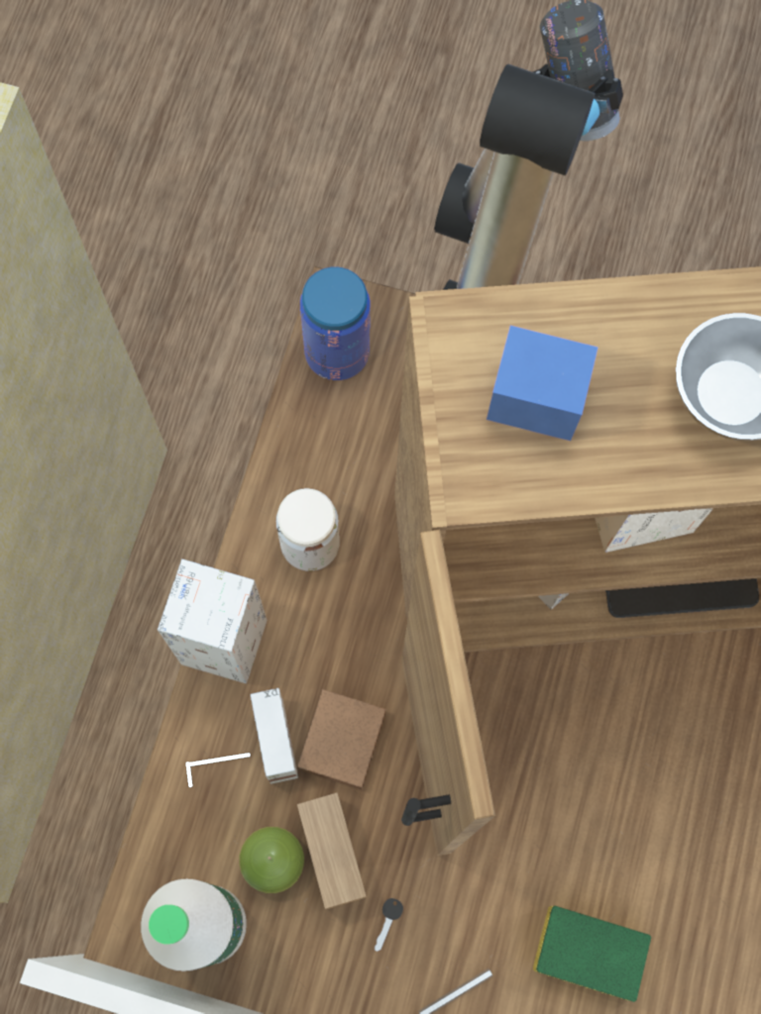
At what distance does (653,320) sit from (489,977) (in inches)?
27.31

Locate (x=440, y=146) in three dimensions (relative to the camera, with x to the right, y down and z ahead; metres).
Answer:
(0.114, -0.688, 2.704)

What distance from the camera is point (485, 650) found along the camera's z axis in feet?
4.855

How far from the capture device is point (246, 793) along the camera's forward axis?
1.438m

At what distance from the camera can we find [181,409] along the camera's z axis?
2546mm

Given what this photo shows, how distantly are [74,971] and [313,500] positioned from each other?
1.612ft

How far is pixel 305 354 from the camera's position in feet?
5.090

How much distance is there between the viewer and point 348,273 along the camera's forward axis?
144.2 centimetres

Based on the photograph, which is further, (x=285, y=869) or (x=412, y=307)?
(x=285, y=869)

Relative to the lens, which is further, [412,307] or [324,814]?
[324,814]

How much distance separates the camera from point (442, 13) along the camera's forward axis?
2.788 m

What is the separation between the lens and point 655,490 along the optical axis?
100.9 centimetres

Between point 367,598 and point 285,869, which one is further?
point 367,598

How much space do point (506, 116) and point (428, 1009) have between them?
2.750 feet

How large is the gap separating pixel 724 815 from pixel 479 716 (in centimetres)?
26.7

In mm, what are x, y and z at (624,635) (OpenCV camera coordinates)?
(255, 134, 1479)

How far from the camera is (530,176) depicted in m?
1.241

